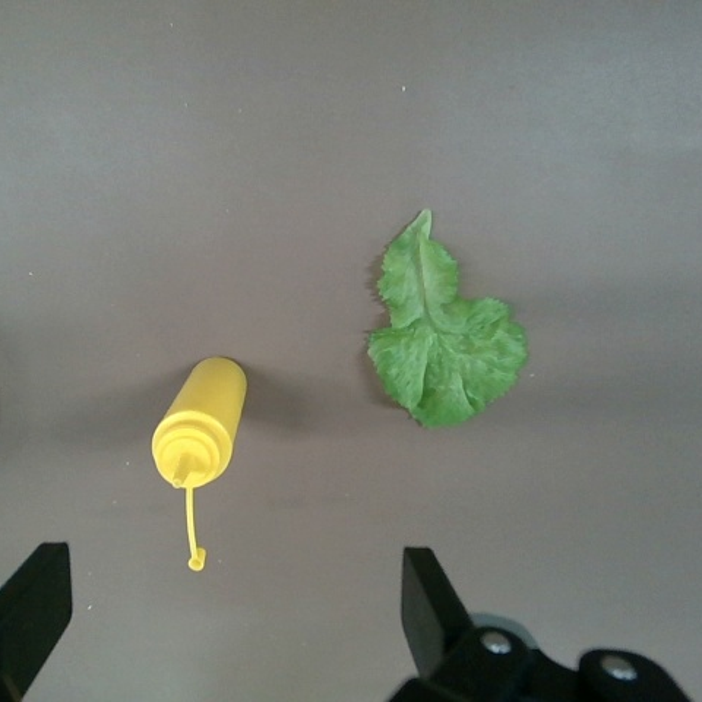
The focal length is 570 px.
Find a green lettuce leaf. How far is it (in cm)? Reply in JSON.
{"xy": [448, 354], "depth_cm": 45.0}
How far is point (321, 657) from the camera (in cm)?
54.3
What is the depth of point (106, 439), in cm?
48.7
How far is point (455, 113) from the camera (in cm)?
41.3
